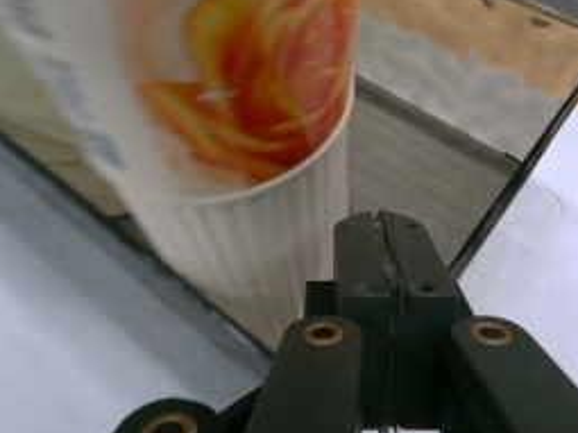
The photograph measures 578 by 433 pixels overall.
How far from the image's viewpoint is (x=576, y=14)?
121.4 centimetres

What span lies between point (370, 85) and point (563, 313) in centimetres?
14.3

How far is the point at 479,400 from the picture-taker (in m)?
0.059

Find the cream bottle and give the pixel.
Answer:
(239,89)

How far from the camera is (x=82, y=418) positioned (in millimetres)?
184

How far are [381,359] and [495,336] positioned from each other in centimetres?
1.8

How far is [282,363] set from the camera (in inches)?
2.52

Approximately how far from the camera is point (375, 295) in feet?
0.251

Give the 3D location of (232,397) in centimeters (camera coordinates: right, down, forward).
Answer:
(-2.1, 6.7, 18.3)

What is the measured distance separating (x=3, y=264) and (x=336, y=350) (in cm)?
19.9

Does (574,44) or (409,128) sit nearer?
(574,44)

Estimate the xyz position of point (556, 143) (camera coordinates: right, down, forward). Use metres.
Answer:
(0.130, -0.035, 0.229)

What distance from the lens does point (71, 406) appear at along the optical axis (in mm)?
187

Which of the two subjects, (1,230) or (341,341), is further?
(1,230)

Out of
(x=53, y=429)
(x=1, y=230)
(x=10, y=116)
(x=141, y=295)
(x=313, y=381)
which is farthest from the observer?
(x=1, y=230)

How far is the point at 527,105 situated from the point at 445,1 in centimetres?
5.5

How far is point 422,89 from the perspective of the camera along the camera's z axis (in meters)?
0.235

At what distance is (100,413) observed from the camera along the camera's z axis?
0.185 m
